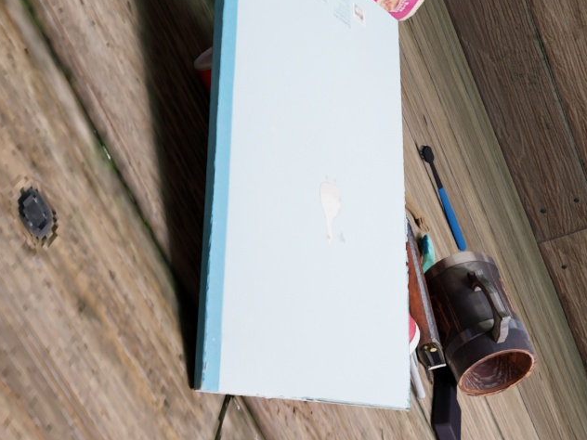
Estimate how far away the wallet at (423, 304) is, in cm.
75.8
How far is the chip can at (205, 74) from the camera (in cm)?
50.3
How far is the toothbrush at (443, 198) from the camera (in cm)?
116.6
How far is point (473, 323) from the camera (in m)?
0.737
